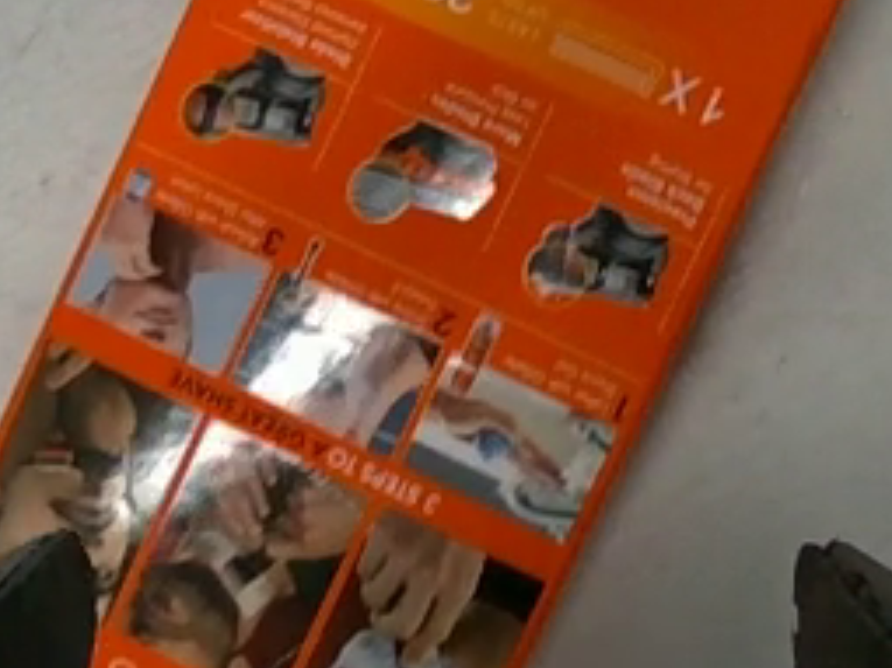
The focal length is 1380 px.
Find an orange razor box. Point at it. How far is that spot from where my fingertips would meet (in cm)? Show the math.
Where the fingertips would meet: at (446, 566), depth ≈ 14.9 cm
Orange razor box: at (414, 288), depth ≈ 22.5 cm
Forward = object depth - fingertip depth = 22.5 - 14.9 = 7.6 cm
Right of the fingertips ≈ -0.8 cm
Down from the fingertips ≈ -3.6 cm
Total distance = √(forward² + right² + down²) = √(7.6² + (-0.8)² + (-3.6)²) = 8.4 cm
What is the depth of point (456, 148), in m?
0.224
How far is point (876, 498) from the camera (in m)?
0.242
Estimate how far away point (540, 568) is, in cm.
22.4
